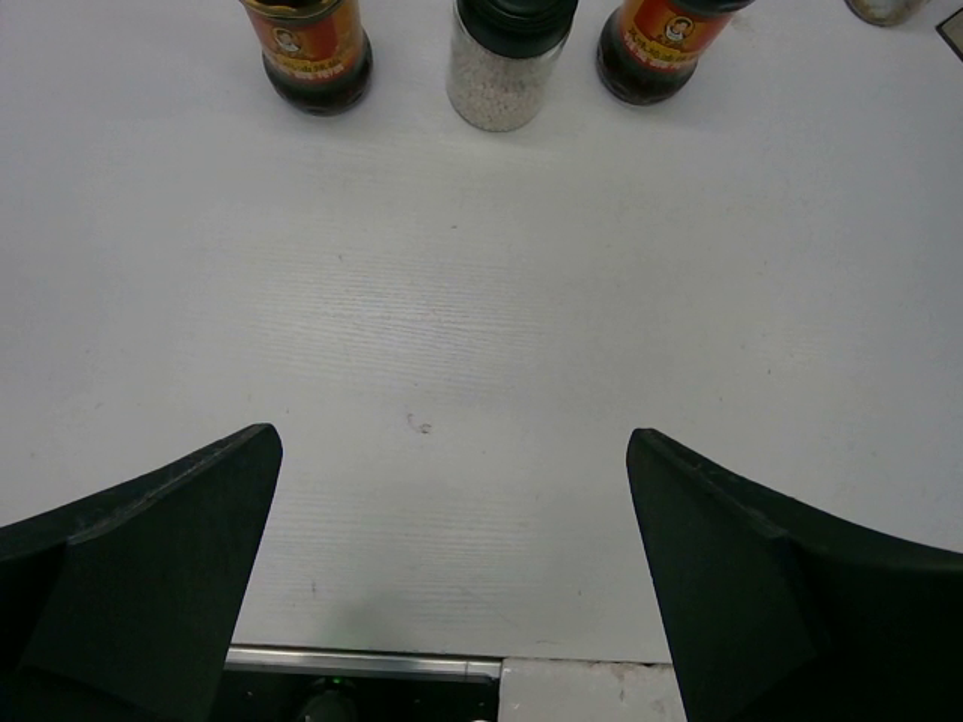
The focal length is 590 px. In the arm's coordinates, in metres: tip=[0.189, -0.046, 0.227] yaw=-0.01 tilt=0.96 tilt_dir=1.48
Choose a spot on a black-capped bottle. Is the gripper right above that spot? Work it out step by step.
Black-capped bottle: at (653, 41)
Going straight down, the gripper lands at: (429, 424)
Error right in the picture ≈ 0.123 m
Error up in the picture ≈ 0.218 m
Picture right, in the arm's axes = (cos(yaw), sin(yaw)) = (cos(-0.01), sin(-0.01)) = (1.000, -0.010)
Picture up, in the arm's axes = (-sin(yaw), cos(yaw)) = (0.010, 1.000)
Move = error right × picture right + error up × picture up = 0.123 × (1.000, -0.010) + 0.218 × (0.010, 1.000) = (0.125, 0.217) m
New position = tip + move = (0.189, -0.046) + (0.125, 0.217) = (0.314, 0.171) m
Distance to move = √(0.125² + 0.217²) = 0.250 m
Lined up (within 0.02 m)? 0.250 ≥ 0.02, so no
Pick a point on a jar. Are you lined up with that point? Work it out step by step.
Jar: at (506, 41)
Going straight down, the gripper lands at: (429, 424)
Error right in the picture ≈ 0.033 m
Error up in the picture ≈ 0.189 m
Picture right, in the arm's axes = (cos(yaw), sin(yaw)) = (cos(-0.01), sin(-0.01)) = (1.000, -0.010)
Picture up, in the arm's axes = (-sin(yaw), cos(yaw)) = (0.010, 1.000)
Move = error right × picture right + error up × picture up = 0.033 × (1.000, -0.010) + 0.189 × (0.010, 1.000) = (0.035, 0.189) m
New position = tip + move = (0.189, -0.046) + (0.035, 0.189) = (0.224, 0.143) m
Distance to move = √(0.035² + 0.189²) = 0.192 m
Lined up (within 0.02 m)? 0.192 ≥ 0.02, so no
